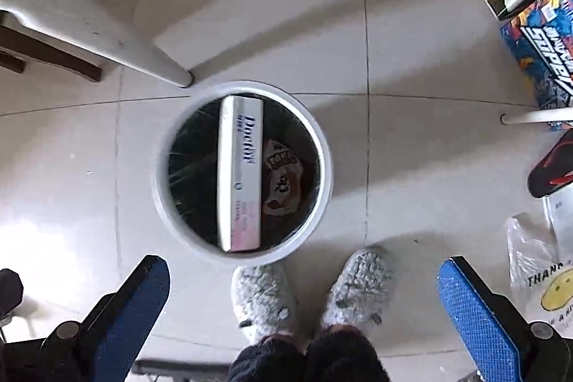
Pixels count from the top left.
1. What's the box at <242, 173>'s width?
6.2 cm
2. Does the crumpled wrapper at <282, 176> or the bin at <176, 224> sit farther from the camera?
The crumpled wrapper
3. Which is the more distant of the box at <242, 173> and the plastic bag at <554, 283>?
The plastic bag
